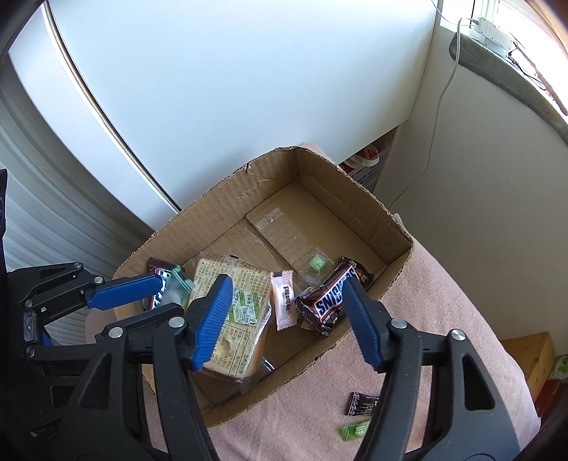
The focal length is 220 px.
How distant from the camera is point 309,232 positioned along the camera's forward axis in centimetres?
23.5

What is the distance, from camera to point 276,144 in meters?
0.288

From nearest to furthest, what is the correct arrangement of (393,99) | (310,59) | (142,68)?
(142,68)
(310,59)
(393,99)

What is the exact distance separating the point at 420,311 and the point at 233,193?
0.235 metres

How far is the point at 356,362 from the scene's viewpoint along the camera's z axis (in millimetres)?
172

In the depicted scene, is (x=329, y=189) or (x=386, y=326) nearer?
(x=386, y=326)

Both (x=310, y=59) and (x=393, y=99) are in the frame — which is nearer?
(x=310, y=59)

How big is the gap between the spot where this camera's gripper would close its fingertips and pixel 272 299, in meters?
0.059

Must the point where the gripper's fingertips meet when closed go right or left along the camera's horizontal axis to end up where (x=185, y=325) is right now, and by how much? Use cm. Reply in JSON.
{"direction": "left", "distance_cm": 4.0}

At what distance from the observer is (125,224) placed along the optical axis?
339 mm

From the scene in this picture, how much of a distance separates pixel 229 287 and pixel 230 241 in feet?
0.431

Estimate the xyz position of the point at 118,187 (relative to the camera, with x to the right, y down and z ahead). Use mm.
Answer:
(-162, -36, 164)

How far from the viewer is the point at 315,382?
167mm

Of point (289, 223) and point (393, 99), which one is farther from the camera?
point (393, 99)

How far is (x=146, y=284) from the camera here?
0.413 feet

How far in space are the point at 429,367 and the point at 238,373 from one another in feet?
0.629

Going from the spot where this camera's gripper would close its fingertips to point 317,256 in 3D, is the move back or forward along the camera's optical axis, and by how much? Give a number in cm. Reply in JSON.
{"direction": "forward", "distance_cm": 7.6}

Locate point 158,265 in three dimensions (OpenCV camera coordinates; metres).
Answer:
(-0.128, 0.042, 0.192)

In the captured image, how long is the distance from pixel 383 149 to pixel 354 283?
0.644 metres

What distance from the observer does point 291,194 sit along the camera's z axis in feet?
0.845

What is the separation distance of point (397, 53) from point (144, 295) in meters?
0.498

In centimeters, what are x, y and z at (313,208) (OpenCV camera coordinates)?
(3.2, -1.8, 24.7)

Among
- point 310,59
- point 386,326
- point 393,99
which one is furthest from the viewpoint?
point 393,99

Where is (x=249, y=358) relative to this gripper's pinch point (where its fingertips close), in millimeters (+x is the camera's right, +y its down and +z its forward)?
(-29, 69, 17)

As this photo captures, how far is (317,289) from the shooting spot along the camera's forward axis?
179mm

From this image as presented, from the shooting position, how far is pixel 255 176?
0.227 meters
